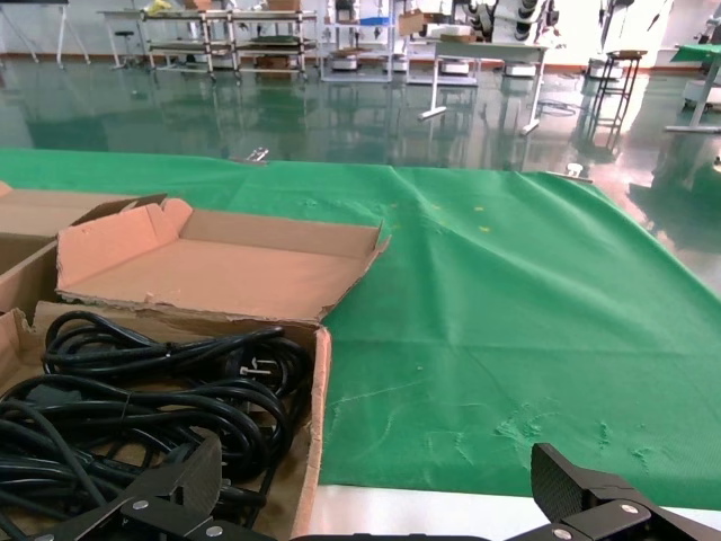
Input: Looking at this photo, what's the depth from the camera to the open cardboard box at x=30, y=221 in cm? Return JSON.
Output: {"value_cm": 51.4}
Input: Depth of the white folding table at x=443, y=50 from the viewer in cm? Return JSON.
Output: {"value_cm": 284.5}
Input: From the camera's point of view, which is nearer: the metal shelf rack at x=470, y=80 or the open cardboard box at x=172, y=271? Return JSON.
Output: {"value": "open cardboard box"}
